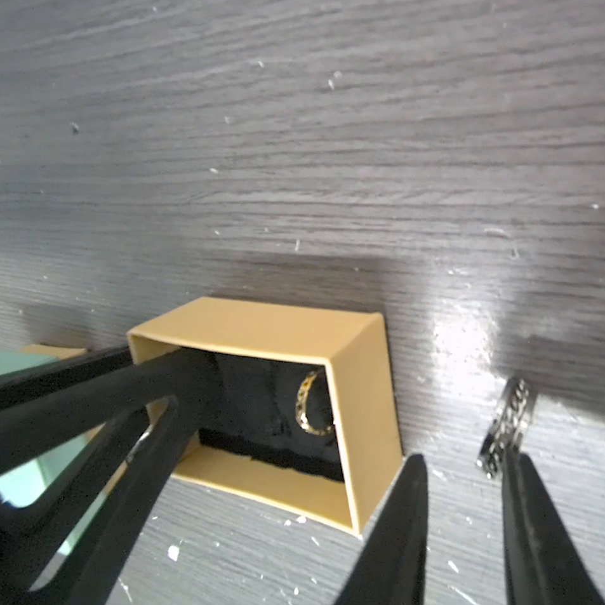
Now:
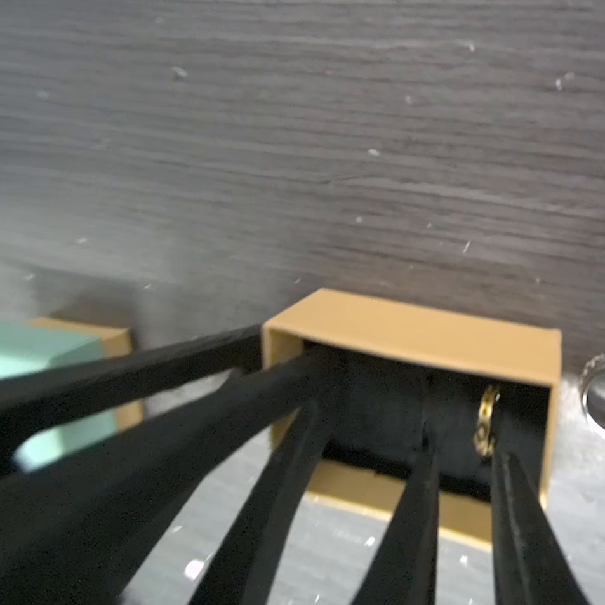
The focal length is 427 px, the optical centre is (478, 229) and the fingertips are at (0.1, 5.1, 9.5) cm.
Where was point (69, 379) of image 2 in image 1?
out of view
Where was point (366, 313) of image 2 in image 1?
[218, 315]
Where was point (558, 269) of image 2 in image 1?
[370, 256]
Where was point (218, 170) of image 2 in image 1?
[116, 204]
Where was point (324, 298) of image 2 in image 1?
[196, 305]
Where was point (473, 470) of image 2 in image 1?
[320, 449]
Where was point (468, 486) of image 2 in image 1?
[319, 466]
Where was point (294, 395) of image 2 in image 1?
[142, 391]
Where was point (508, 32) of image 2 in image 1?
[284, 44]
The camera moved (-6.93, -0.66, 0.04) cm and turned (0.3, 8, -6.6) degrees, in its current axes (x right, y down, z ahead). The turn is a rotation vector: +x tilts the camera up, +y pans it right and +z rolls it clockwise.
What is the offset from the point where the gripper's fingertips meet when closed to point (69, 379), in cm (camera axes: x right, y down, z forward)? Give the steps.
Same point in image 1: out of view, so can't triangulate
Depth: about 9.5 cm
Right of the camera: about -9.1 cm
Down from the camera: about 3.1 cm
Offset = (right, down, depth) - fingertips = (-9.1, 3.1, 9.5) - (0.1, 5.1, 9.5) = (-9.2, -2.0, 0.0) cm
Between the fingers? no
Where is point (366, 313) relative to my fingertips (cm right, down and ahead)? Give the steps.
Same point in image 1: (218, 315)
Lens distortion: small
With the camera's turn undone = (218, 315) rotated by (-0.3, -8, 6.6) degrees = (118, 289)
Parallax in x = 118 - 366 = -248 px
Pixels from centre = 118 - 478 = -360 px
Depth = (focal length * move right - pixels from centre * move ahead) / parallax = (427 * (-6.93) - (-360) * 0.04) / (-248) = (-2959.11 - (-14.4)) / (-248) = -2944.71 / (-248) = 11.9 cm
Right of the camera = (x - centre x) * depth / focal length = (366 - 478) * 11.9 / 427 = -3.1 cm
Down from the camera = (y - centre y) * depth / focal length = (313 - 229) * 11.9 / 427 = 2.3 cm
Offset = (right, down, depth) - fingertips = (-3.1, 2.3, 11.9) - (0.1, 5.1, 9.5) = (-3.2, -2.8, 2.4) cm
Between the fingers? no
